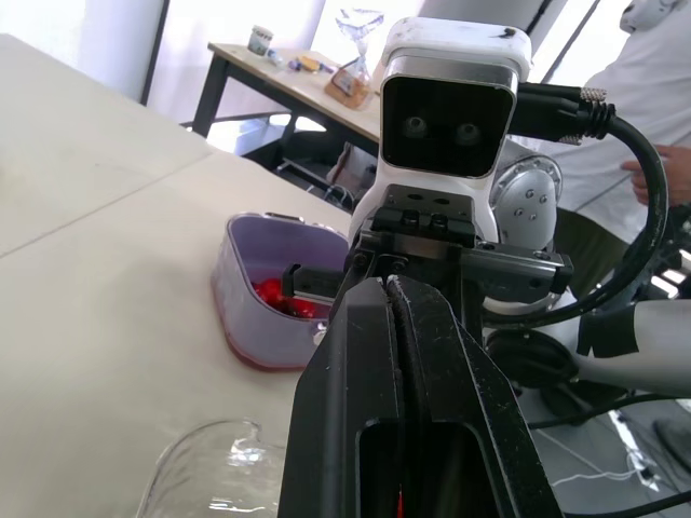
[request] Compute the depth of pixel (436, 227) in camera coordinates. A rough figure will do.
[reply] 15 centimetres
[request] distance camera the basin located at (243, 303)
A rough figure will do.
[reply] 33 centimetres
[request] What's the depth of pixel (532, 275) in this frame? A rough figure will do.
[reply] 15 centimetres
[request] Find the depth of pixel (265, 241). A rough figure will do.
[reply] 44 centimetres
